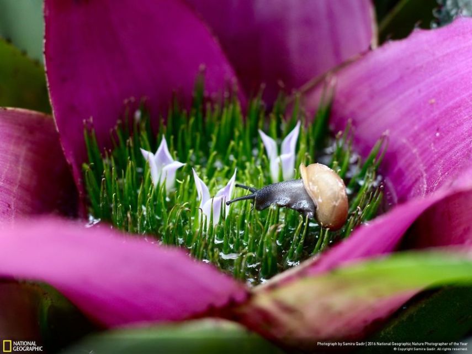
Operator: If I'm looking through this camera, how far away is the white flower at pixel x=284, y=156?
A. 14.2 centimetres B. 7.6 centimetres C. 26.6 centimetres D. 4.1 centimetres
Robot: A
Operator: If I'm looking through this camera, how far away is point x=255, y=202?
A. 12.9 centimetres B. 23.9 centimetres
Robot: A
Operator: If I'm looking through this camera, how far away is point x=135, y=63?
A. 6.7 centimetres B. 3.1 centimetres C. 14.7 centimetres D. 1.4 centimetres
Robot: C
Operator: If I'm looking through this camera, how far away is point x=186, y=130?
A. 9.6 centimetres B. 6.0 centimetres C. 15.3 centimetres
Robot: C
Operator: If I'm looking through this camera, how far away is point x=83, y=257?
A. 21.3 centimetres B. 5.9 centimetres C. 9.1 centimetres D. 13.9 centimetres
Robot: C
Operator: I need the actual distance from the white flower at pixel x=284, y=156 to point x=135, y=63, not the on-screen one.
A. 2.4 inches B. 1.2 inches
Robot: B
